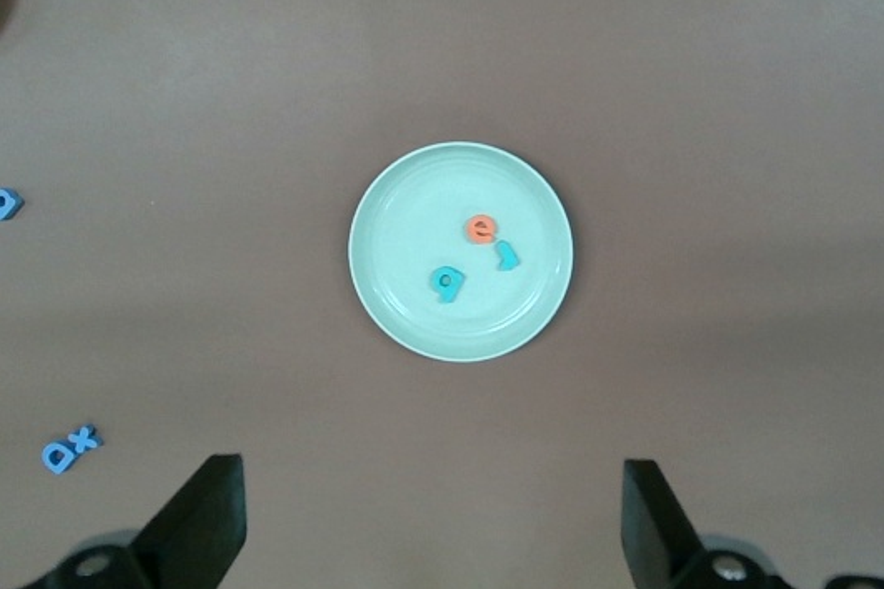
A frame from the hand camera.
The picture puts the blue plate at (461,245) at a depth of 0.59 m.
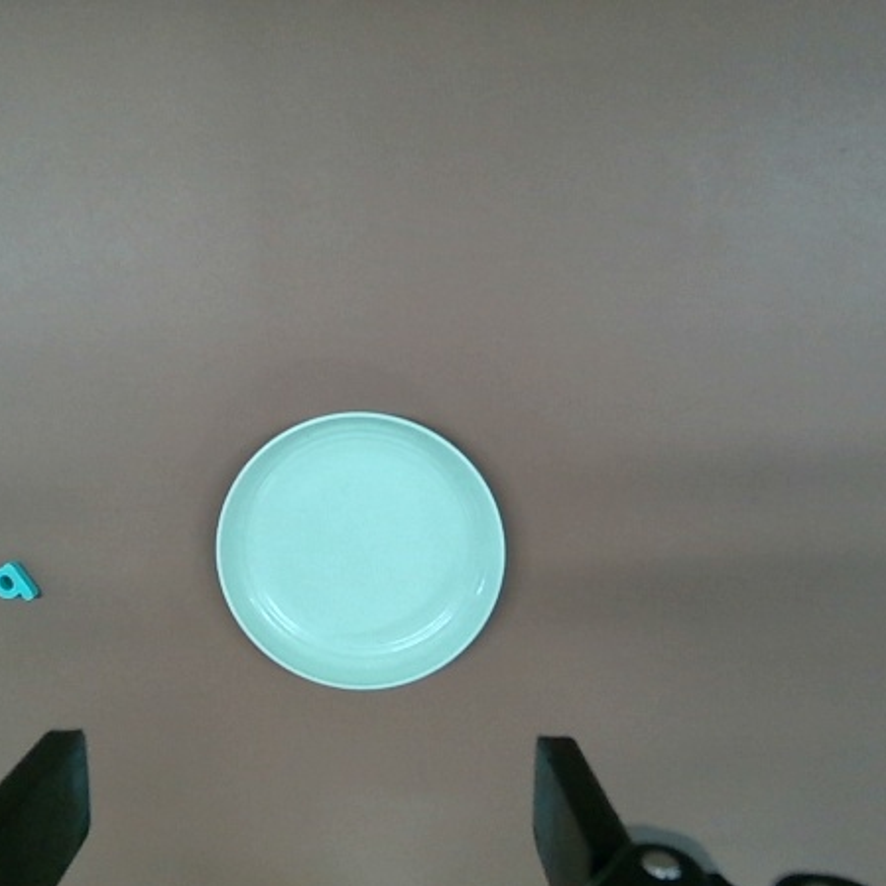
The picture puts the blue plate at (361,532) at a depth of 0.54 m.
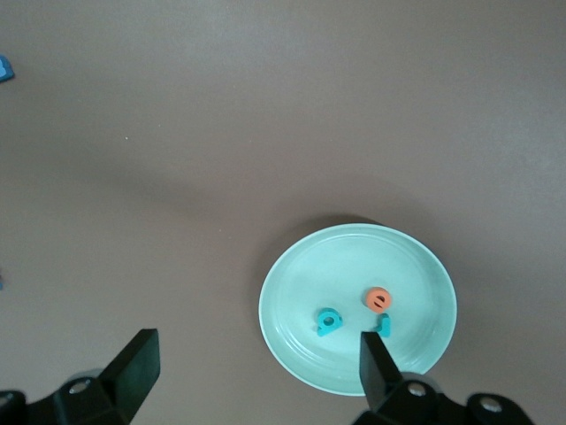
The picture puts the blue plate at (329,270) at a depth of 0.36 m.
